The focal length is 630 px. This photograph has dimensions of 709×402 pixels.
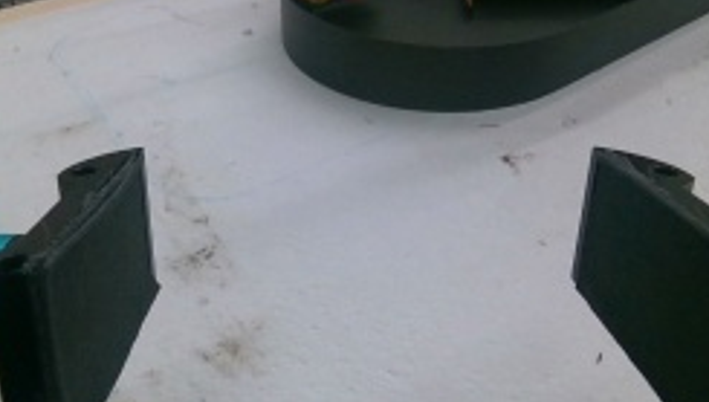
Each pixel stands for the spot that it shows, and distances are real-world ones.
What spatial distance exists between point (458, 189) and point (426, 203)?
1.4cm

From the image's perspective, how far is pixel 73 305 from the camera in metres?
0.07

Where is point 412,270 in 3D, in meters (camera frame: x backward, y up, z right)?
(-0.198, -0.021, 0.018)

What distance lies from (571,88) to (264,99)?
0.13 metres

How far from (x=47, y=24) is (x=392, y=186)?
0.23m

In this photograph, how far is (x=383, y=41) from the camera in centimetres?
24.9

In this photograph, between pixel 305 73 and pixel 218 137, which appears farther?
pixel 305 73

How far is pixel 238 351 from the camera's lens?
173 millimetres

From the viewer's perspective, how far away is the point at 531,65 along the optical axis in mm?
259

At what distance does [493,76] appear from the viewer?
0.838ft

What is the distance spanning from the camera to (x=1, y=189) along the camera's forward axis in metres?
0.22

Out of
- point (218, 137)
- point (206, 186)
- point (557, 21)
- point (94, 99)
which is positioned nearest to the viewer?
point (206, 186)

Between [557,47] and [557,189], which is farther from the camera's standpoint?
[557,47]

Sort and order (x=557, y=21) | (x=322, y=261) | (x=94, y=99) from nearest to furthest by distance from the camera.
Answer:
1. (x=322, y=261)
2. (x=94, y=99)
3. (x=557, y=21)

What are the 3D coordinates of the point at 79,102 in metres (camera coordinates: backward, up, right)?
(-0.270, 0.044, -0.122)

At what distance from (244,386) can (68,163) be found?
0.13 m

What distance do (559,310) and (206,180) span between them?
0.13 m

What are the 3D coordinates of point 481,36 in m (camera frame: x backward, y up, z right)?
(-0.316, 0.082, 0.063)

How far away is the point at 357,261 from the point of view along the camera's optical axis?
0.20m

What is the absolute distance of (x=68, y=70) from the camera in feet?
0.95

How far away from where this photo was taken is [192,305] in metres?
0.18

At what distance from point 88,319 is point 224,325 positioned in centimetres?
10.4
